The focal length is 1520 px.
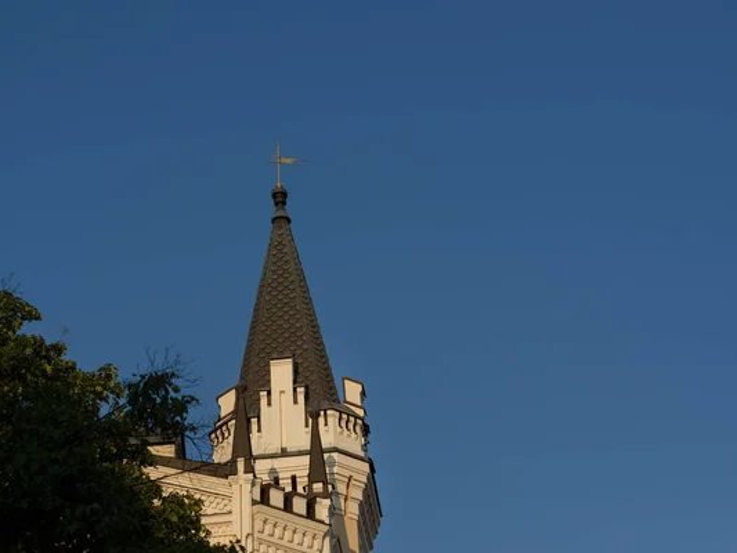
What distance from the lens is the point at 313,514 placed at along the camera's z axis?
39.6 m

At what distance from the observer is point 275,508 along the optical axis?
38.5m

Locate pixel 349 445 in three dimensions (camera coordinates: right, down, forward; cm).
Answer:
(-62, 539, 4825)

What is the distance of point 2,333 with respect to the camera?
26948 mm

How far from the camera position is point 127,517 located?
22.5 meters

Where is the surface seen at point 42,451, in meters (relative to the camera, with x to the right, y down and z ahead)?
(-4.78, 2.56, 22.19)

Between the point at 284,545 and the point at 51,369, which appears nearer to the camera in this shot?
the point at 51,369

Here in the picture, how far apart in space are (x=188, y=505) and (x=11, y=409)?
4300mm

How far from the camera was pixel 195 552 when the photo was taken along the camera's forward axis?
22461mm

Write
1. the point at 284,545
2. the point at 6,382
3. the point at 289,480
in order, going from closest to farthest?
the point at 6,382, the point at 284,545, the point at 289,480

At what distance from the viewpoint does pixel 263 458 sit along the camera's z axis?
155 feet

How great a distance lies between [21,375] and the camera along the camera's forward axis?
87.2 ft

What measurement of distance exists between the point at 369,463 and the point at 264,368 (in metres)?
4.73

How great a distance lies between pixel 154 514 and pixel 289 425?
22.1 meters

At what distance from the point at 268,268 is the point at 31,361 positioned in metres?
27.5

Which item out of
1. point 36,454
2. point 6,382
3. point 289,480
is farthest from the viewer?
point 289,480

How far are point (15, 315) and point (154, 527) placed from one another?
4982 mm

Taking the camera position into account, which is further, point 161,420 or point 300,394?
point 300,394

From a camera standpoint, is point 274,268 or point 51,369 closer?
point 51,369

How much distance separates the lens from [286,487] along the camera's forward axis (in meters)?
46.6

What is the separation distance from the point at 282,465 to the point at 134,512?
23970 millimetres

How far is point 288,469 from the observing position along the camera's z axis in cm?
4712

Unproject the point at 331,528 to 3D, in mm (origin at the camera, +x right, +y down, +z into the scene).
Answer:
(-985, 6654, 39966)
